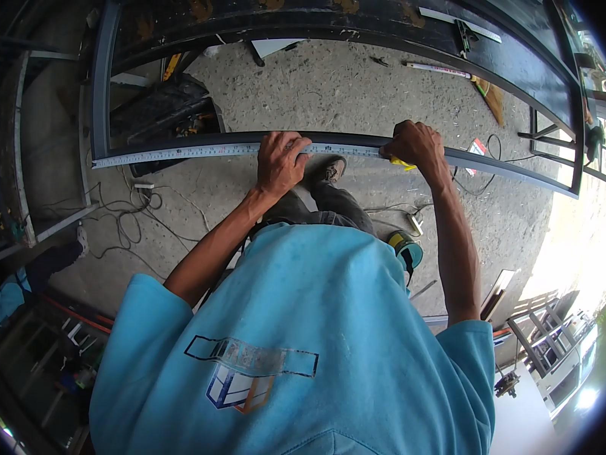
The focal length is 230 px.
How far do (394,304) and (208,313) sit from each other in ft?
0.73

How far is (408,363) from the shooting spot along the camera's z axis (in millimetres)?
191

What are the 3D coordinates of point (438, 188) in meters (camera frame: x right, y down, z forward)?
(0.201, -0.056, 0.298)

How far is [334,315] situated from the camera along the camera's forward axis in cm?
22.3

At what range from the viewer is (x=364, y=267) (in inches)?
12.31

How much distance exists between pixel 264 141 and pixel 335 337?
0.33m

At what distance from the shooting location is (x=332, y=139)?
402 millimetres

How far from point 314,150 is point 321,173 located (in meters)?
0.76

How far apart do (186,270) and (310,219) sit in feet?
0.84

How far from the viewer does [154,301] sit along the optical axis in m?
0.22

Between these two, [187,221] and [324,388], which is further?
[187,221]

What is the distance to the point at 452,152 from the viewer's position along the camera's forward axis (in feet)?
3.77

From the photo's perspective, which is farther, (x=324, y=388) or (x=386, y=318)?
(x=386, y=318)

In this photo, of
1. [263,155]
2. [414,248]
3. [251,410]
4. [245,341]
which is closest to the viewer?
[251,410]

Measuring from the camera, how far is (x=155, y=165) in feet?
3.50

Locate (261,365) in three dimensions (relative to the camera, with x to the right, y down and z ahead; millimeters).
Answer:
(-33, 116, 168)

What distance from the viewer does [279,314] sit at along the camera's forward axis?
0.727 feet

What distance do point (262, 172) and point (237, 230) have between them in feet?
0.37

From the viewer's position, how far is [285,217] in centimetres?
49.1

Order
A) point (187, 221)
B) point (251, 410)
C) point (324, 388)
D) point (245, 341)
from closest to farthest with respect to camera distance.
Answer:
point (251, 410) → point (324, 388) → point (245, 341) → point (187, 221)

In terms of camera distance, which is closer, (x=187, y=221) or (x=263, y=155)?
(x=263, y=155)

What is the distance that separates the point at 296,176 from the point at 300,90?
904 mm

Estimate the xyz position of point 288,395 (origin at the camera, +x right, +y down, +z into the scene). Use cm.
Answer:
(-0.9, 12.9, 14.4)
